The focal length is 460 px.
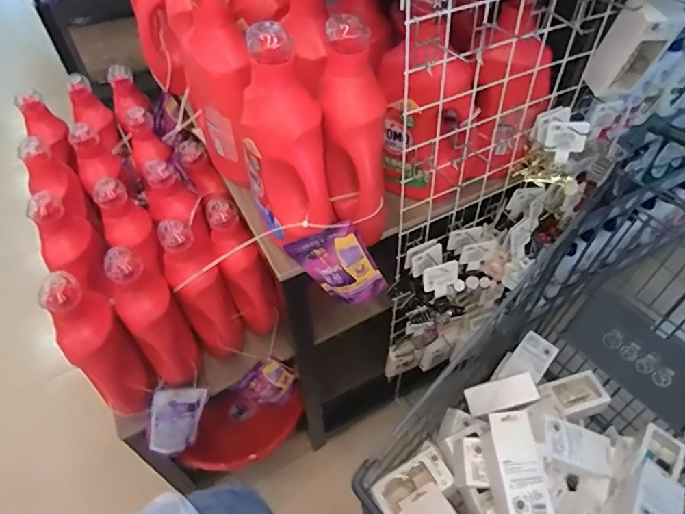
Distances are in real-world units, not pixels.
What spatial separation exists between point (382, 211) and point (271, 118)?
7.99 inches

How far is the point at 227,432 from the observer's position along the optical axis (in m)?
1.314

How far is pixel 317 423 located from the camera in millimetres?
1383

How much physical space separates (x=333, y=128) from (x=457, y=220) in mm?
336

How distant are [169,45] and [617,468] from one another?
1249mm

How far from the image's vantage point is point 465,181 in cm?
76.4

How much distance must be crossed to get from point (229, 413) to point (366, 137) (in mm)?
995

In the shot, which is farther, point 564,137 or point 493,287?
point 493,287

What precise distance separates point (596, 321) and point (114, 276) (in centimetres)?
93.3

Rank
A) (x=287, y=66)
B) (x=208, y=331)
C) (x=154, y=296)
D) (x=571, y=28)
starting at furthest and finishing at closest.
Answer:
(x=208, y=331)
(x=154, y=296)
(x=571, y=28)
(x=287, y=66)

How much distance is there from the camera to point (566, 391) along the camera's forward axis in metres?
0.944

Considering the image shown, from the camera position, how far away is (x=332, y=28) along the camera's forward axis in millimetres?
541

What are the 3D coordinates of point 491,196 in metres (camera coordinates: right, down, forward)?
(0.278, -0.113, 0.833)

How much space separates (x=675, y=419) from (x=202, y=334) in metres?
0.923

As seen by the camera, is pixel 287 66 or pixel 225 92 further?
pixel 225 92

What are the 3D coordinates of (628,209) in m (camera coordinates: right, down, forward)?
(0.940, -0.159, 1.444)

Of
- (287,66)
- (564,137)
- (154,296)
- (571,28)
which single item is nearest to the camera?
(287,66)

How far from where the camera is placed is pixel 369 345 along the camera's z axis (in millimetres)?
1376

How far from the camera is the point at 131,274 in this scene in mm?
770

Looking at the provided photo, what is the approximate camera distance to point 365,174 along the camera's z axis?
615mm

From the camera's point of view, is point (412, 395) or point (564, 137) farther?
point (412, 395)

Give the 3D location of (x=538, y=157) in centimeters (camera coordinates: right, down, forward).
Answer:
(34.5, -17.6, 77.7)

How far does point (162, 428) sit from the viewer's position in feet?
3.078
